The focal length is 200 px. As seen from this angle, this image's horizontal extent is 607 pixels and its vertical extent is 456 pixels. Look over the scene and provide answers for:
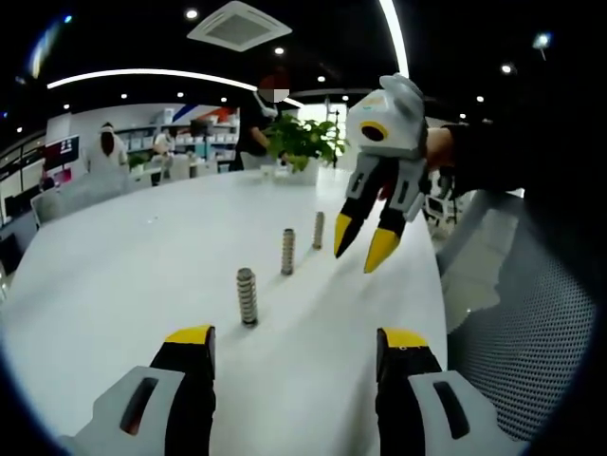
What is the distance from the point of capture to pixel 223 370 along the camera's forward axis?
0.119 metres

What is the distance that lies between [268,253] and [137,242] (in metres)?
0.264

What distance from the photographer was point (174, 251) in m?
0.279

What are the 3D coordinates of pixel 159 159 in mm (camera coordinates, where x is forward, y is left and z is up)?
(2214, 2073, 1089)

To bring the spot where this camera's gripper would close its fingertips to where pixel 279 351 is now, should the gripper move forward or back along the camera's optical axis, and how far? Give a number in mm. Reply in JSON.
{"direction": "forward", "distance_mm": 29}

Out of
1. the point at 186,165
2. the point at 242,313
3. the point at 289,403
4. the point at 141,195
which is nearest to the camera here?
the point at 289,403

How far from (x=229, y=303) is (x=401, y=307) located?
190 millimetres

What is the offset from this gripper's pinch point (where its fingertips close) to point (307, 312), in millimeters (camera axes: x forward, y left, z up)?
(77, -1, -19)

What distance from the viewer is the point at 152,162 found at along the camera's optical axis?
2.200 m

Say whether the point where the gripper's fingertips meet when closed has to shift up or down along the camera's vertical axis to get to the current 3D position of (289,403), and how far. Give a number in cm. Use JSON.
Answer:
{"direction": "down", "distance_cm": 5.7}

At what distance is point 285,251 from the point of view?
241 mm

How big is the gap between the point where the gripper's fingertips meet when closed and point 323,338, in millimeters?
59

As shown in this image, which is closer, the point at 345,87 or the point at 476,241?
the point at 476,241

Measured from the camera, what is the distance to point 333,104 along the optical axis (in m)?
4.428

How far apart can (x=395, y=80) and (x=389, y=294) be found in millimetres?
237

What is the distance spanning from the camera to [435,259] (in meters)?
0.315

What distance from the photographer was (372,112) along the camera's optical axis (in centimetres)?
14.8

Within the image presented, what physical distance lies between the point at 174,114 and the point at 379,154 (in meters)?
4.810

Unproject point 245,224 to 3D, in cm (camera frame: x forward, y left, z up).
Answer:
(40.4, 12.0, 2.0)

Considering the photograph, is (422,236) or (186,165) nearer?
(422,236)

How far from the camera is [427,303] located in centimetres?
20.4

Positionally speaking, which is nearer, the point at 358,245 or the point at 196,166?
the point at 358,245

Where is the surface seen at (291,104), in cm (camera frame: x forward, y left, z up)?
(466.9, 31.7, 352.9)

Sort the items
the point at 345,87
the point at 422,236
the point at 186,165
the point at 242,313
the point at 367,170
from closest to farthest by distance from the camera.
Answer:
the point at 242,313, the point at 367,170, the point at 422,236, the point at 186,165, the point at 345,87

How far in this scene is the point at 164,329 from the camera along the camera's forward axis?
0.142 metres

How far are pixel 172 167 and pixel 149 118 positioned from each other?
2122 millimetres

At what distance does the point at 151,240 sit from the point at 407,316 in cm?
42.4
